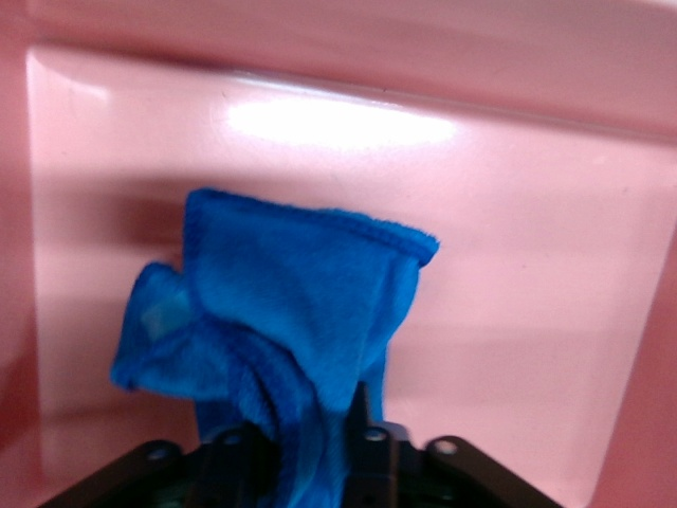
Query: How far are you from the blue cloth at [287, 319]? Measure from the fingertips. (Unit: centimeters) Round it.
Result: around 5 cm
